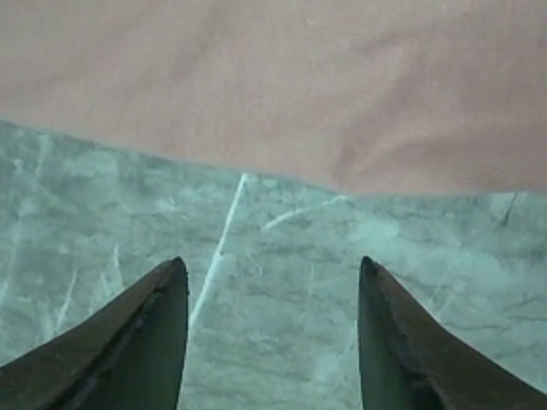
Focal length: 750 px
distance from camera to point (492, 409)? 78 millimeters
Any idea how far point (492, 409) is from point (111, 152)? 207 millimeters
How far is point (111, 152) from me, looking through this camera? 264 millimeters
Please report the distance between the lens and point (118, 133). 259 millimeters
